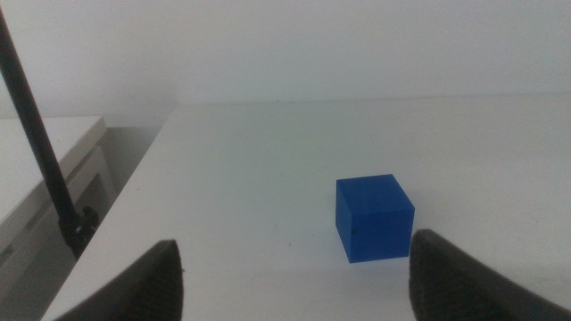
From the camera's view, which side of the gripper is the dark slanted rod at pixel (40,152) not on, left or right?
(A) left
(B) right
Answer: (B)
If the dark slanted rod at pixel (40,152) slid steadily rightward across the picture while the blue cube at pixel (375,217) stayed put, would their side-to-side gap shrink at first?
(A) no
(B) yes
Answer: (B)
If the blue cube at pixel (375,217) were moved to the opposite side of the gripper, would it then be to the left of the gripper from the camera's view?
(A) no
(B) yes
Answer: (B)
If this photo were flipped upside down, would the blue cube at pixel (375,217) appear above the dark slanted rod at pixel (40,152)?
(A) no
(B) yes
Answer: (B)
